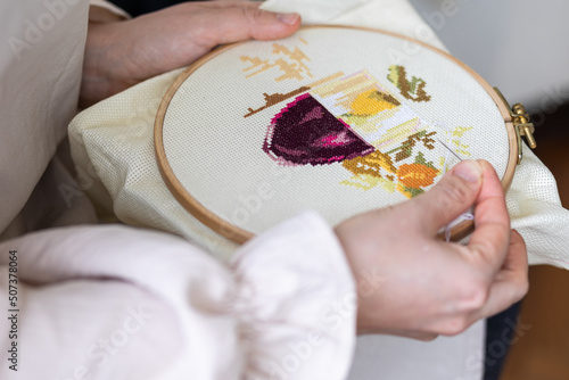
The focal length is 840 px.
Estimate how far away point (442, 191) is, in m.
0.464
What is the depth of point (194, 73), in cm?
56.1
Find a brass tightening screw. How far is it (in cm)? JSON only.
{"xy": [525, 124], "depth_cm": 53.0}
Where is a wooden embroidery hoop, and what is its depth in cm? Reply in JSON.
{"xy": [242, 233], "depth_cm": 47.5}
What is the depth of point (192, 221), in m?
0.494
